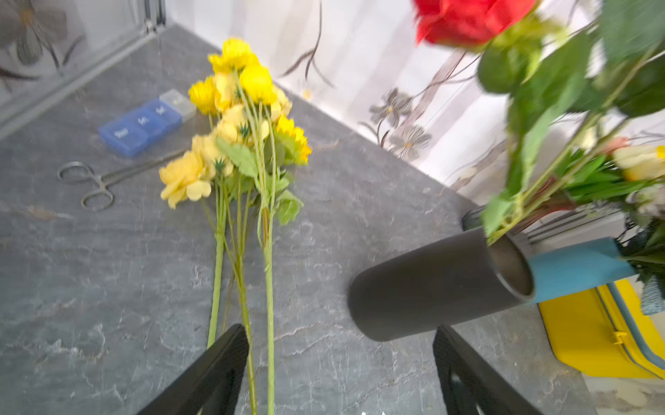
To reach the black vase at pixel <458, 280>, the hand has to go right.
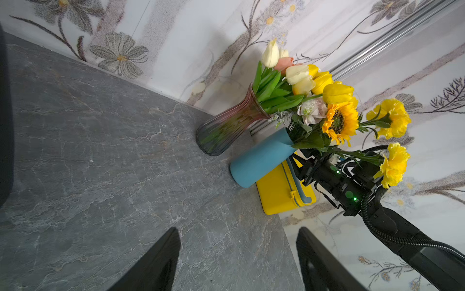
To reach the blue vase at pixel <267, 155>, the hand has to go right.
